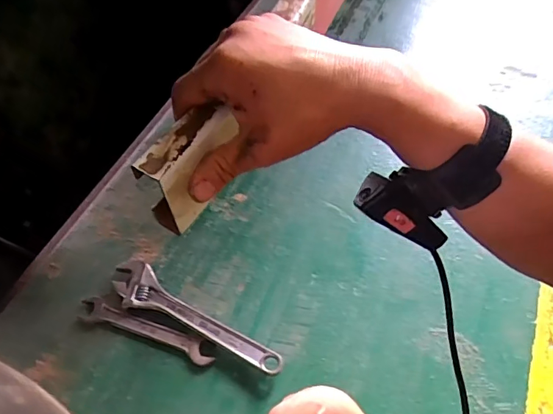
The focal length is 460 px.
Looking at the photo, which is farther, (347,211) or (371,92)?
(347,211)

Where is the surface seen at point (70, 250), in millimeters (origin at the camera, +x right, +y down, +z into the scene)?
(-332, 70, 743)

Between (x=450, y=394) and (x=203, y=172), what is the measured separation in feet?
1.62

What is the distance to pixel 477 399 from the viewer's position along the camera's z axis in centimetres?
60.7

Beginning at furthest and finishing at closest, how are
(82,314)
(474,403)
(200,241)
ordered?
(200,241) > (82,314) > (474,403)

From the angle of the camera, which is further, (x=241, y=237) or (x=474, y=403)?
(x=241, y=237)

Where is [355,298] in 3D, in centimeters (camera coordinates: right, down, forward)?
(11.8, 13.7, 69.2)

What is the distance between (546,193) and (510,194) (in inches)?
0.87

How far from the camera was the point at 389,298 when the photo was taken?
0.69 metres

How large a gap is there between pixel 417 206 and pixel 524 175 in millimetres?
69

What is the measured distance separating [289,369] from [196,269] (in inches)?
8.29

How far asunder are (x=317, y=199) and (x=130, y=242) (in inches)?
12.56

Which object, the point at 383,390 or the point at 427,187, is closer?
the point at 427,187

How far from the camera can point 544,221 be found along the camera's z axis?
0.30 metres

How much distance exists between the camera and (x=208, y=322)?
2.138ft

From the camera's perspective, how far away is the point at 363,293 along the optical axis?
0.70 meters

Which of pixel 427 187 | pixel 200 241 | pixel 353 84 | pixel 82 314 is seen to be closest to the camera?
pixel 353 84

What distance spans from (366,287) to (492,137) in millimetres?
445

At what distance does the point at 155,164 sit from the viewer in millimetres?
281

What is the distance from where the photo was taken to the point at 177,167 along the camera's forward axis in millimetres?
286

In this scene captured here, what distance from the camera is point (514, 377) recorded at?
0.62 metres

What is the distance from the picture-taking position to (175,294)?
693mm

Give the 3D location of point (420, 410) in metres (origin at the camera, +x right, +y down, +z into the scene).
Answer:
(0.188, 0.265, 0.600)
